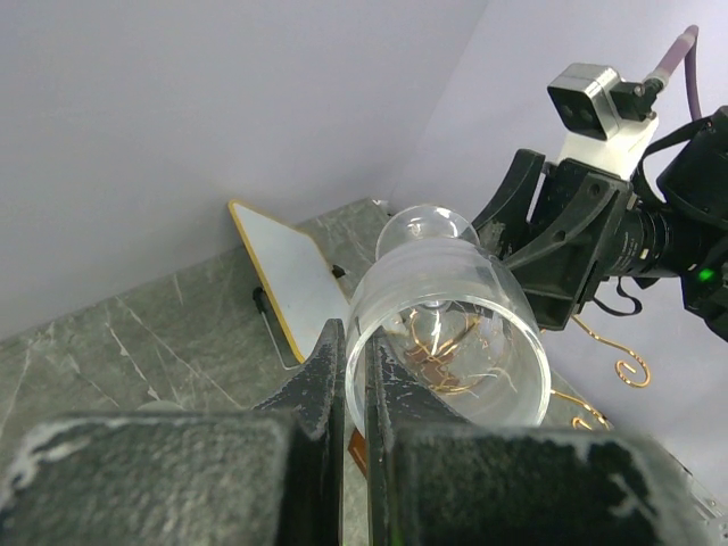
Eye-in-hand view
Judging by depth only, is the point at column 512, row 48 nearer to the viewer than the point at column 427, row 140?
a: Yes b: No
Answer: a
What is the depth value of the point at column 215, row 324?
a: 0.68m b: 0.31m
Answer: a
Along the viewing direction, how far away is the point at column 100, row 303?
a: 1.12m b: 0.64m
Answer: b
Tell me how far into the scene the point at column 237, row 106 sits, measured from the camera.
a: 0.39m b: 0.56m
Answer: b
How far away from the viewer does the point at column 514, row 124 sit?
a: 0.51m b: 1.89m c: 1.22m d: 0.78m
Answer: d
Estimate the real-world distance between the point at column 100, row 303 and the point at column 424, row 266.
a: 1.40m b: 2.09m c: 0.63m d: 0.94m
Answer: c
Tell me if the point at column 424, row 266 is nearer to the camera than 0.07m.
a: No b: Yes
Answer: a
